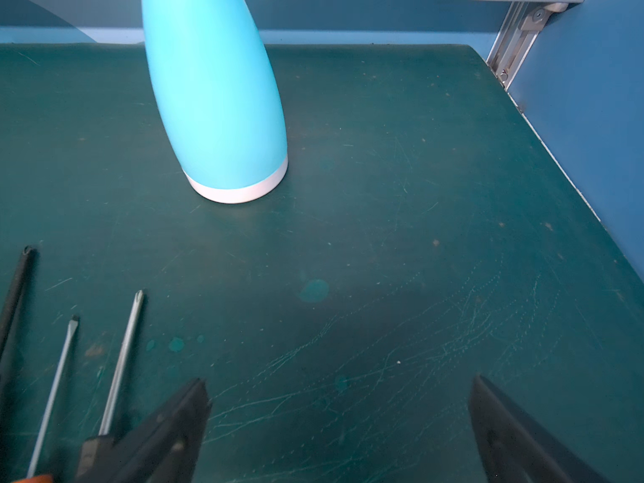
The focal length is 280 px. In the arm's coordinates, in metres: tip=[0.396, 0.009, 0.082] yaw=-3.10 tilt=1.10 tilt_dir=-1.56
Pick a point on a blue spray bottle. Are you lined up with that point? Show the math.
Blue spray bottle: at (217, 109)
Going straight down, the gripper lands at: (324, 428)
Error right in the picture: about -0.072 m
Error up in the picture: about 0.148 m
Picture right, in the arm's axes = (cos(yaw), sin(yaw)) = (cos(-3.10), sin(-3.10)) = (-0.999, -0.042)
Picture up, in the arm's axes = (-sin(yaw), cos(yaw)) = (0.042, -0.999)
Move = error right * picture right + error up * picture up = -0.072 * (-0.999, -0.042) + 0.148 * (0.042, -0.999) = (0.078, -0.145) m
Goal = tip + move = (0.396, 0.009) + (0.078, -0.145) = (0.474, -0.136) m
Distance to move = sqrt(0.078^2 + (-0.145)^2) = 0.165 m
Lined up (within 0.02 m)? 0.165 >= 0.02, so no
